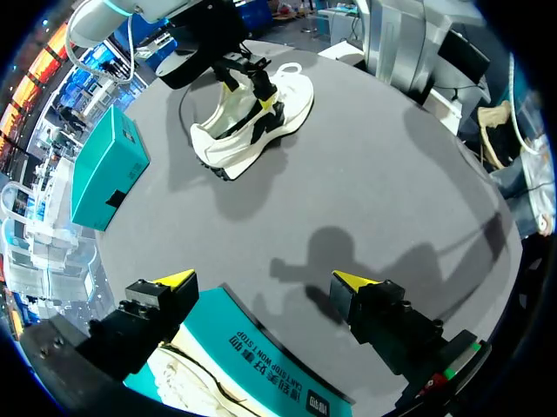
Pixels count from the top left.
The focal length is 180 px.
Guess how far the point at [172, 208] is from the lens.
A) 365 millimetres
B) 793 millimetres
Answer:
A
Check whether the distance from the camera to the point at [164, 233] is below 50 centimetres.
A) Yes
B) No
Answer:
A
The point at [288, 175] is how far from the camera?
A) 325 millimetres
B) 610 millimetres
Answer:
A
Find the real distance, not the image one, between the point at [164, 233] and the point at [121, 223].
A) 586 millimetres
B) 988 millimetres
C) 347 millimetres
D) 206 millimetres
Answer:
D
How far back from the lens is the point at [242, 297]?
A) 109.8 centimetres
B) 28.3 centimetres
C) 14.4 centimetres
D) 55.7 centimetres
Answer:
B
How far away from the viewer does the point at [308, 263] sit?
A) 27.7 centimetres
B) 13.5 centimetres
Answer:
A
